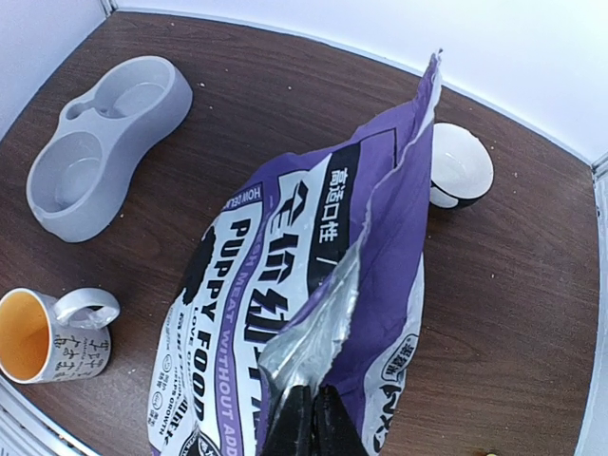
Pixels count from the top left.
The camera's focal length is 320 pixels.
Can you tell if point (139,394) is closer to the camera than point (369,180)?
No.

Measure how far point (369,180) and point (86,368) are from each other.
33.3cm.

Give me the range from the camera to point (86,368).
25.8cm.

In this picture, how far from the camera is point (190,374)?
16.7cm.

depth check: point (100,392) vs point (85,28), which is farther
Point (85,28).

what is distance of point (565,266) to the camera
39.8cm.

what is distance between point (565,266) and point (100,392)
67.7cm.

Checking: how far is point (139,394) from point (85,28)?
75.2cm.

